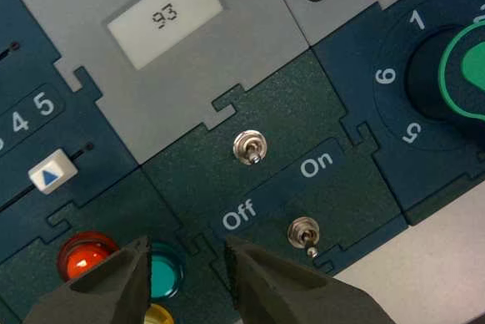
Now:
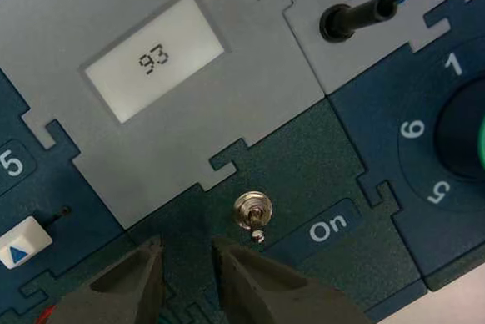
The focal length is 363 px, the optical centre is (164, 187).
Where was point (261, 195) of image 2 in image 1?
[257, 134]
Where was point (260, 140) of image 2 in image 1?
[255, 85]
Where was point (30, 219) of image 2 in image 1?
[59, 151]
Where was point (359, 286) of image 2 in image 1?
[346, 219]
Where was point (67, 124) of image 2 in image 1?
[92, 70]
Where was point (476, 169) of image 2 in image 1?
[440, 107]
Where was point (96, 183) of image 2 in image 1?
[115, 122]
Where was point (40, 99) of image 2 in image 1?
[70, 49]
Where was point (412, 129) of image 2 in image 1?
[385, 76]
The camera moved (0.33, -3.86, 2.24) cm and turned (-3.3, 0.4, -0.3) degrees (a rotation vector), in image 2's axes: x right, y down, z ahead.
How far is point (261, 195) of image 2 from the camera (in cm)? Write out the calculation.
In image 1: (257, 134)
Lens distortion: small
With the camera's turn undone = (257, 134) rotated by (3.3, -0.4, 0.3) degrees = (256, 113)
Shift in y = 113 - 195 = -82 px
Pixels from centre = 113 - 187 = -74 px
Depth = (focal length * move down - pixels from centre * move ahead) / shift = (363 * (-3.86) - (-74) * 2.24) / (-82) = (-1401.18 - (-165.76)) / (-82) = -1235.42 / (-82) = 15.1 cm
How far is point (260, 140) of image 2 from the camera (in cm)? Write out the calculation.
In image 1: (255, 85)
Lens distortion: small
With the camera's turn undone = (255, 85) rotated by (3.3, -0.4, 0.3) degrees = (255, 63)
Shift in y = 63 - 140 = -77 px
Pixels from centre = 63 - 187 = -124 px
Depth = (focal length * move down - pixels from centre * move ahead) / shift = (363 * (-3.86) - (-124) * 2.24) / (-77) = (-1401.18 - (-277.76)) / (-77) = -1123.42 / (-77) = 14.6 cm
